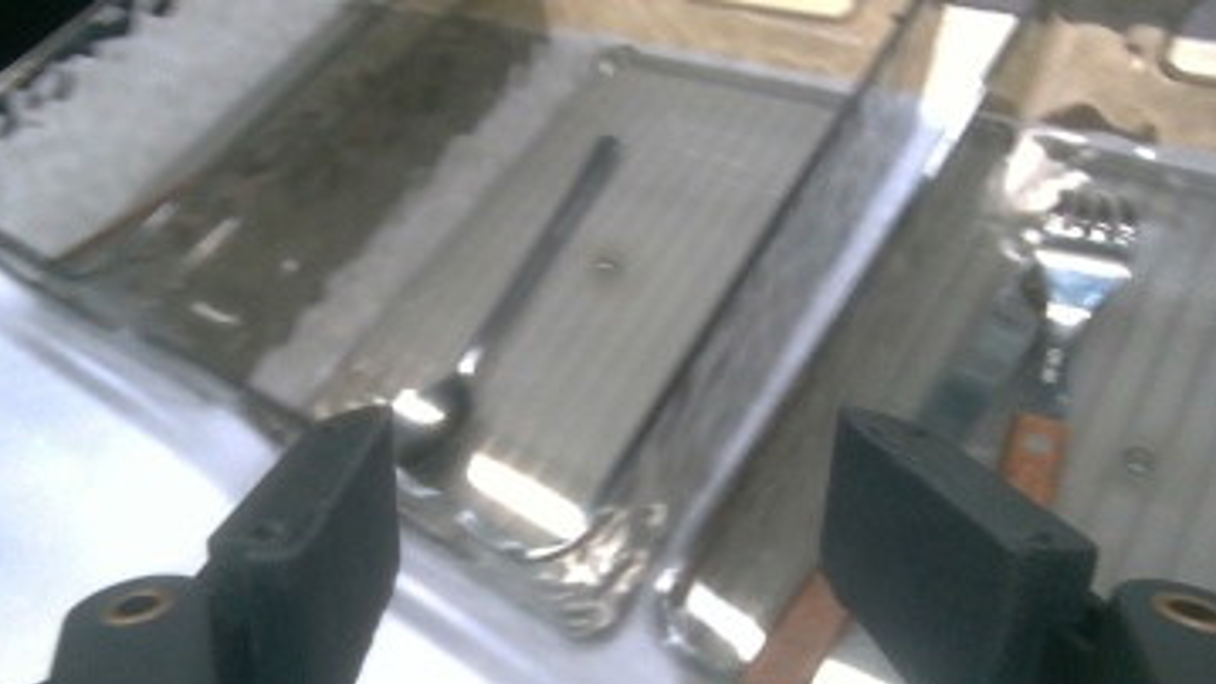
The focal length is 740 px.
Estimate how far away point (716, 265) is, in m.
0.279
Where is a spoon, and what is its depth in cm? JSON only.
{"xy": [431, 411], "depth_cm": 26.8}
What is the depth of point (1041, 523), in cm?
7.0
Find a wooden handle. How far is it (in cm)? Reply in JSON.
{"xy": [1031, 465], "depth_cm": 21.1}
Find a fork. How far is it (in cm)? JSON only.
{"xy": [1085, 238], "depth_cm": 25.2}
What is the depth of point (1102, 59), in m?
0.257
